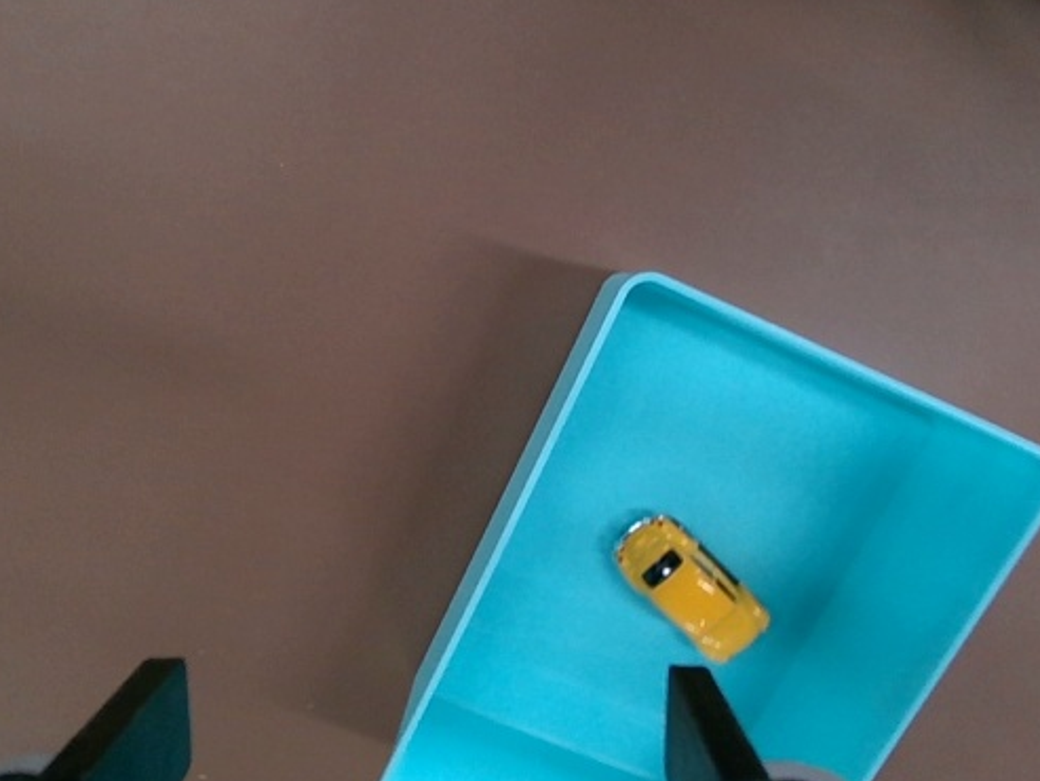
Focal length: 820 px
the yellow beetle car breadth (inches) ... 1.7
